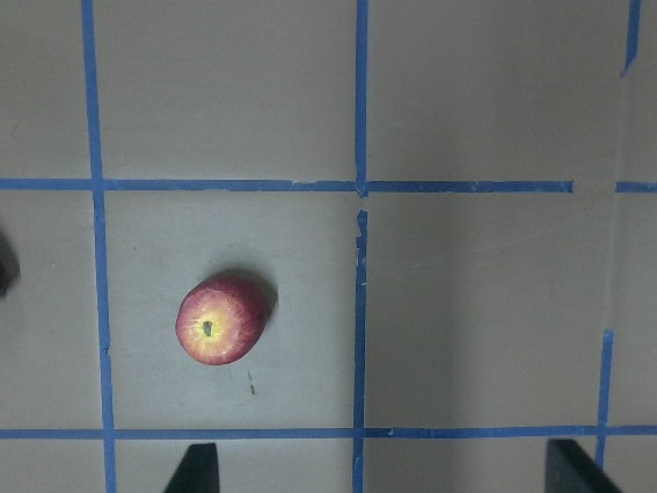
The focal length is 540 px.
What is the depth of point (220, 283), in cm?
45.8
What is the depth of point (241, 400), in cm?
51.3
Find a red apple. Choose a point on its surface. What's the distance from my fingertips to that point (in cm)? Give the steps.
Where the fingertips would meet: pixel (378, 452), depth ≈ 16.0 cm
Red apple: pixel (224, 312), depth ≈ 44.3 cm
Forward = object depth − fingertip depth = 44.3 − 16.0 = 28.3 cm
Right of the fingertips ≈ -10.5 cm
Down from the fingertips ≈ -1.4 cm
Straight-line distance = √(forward² + right² + down²) = √(28.3² + (-10.5)² + (-1.4)²) = 30.2 cm
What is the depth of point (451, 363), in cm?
51.3
